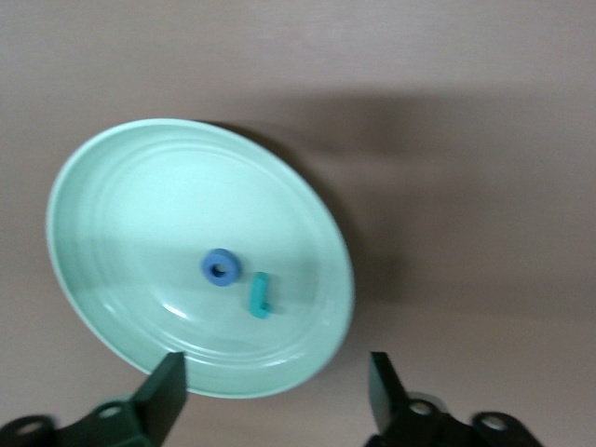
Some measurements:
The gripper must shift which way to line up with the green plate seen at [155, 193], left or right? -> Left
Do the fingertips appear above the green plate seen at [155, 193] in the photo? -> No
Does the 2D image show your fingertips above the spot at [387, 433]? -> Yes
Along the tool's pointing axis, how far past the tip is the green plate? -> 6.8 cm
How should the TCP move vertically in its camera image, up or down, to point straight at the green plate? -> Up
